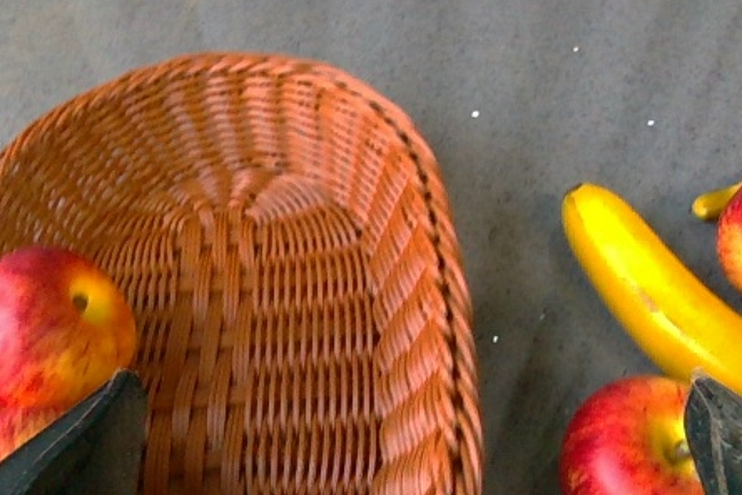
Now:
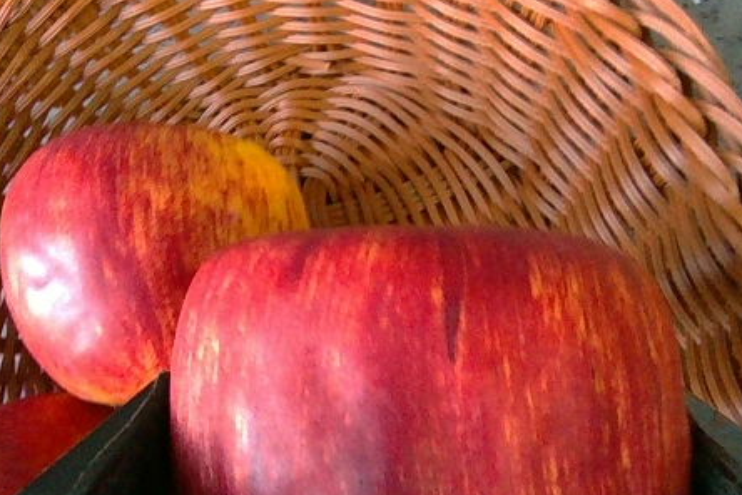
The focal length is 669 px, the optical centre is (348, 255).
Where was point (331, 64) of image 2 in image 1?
[277, 164]
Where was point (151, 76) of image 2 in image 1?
[176, 147]
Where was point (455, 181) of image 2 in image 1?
[326, 231]
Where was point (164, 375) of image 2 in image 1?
on the gripper
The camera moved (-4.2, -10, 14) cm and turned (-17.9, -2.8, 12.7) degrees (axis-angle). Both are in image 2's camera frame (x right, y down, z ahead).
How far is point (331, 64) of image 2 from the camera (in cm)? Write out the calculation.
Match in image 1: (277, 164)
Lens distortion: small
Corrected for the turn = (277, 164) rotated by (17.9, 2.8, -12.7) degrees = (260, -47)
Disparity in y = -47 − 64 = -111 px
Pixels from centre = -47 − 255 = -302 px
Depth = (focal length × move down − pixels from centre × move ahead) / disparity = (669 × (-10) − (-302) × 14) / (-111) = (-6690 − (-4228)) / (-111) = -2462 / (-111) = 22.2 cm
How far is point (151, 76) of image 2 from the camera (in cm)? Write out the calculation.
Match in image 1: (176, 147)
Lens distortion: small
Corrected for the turn = (176, 147) rotated by (17.9, 2.8, -12.7) degrees = (150, -39)
Disparity in y = -39 − 76 = -115 px
Pixels from centre = -39 − 255 = -294 px
Depth = (focal length × move down − pixels from centre × move ahead) / disparity = (669 × (-10) − (-294) × 14) / (-115) = (-6690 − (-4116)) / (-115) = -2574 / (-115) = 22.4 cm
